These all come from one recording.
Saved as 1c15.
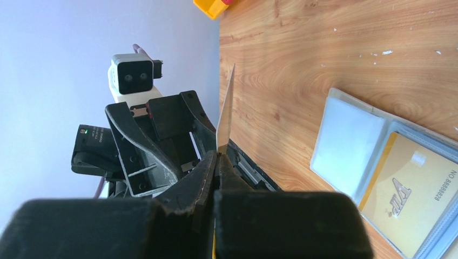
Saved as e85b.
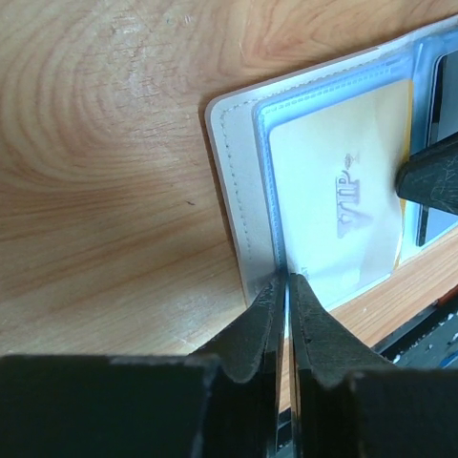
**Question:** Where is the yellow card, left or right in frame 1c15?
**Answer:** Right

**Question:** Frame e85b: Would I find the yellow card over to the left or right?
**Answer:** Right

